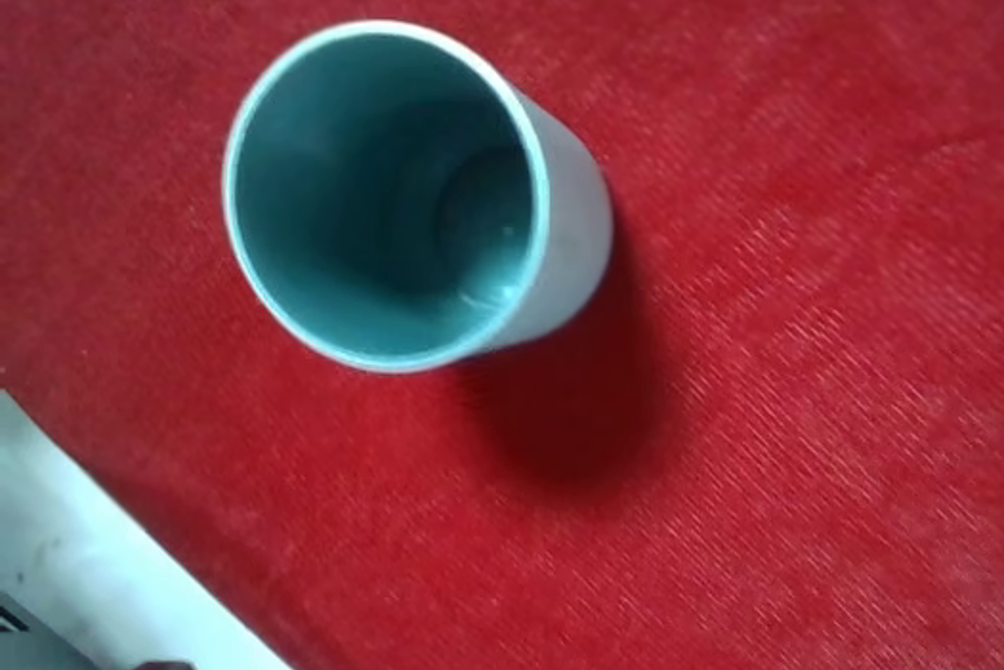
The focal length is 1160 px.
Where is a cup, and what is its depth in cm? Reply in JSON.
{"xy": [417, 220], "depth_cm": 34.8}
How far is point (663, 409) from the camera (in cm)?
35.2
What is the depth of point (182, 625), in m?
0.542
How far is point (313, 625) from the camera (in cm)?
38.0
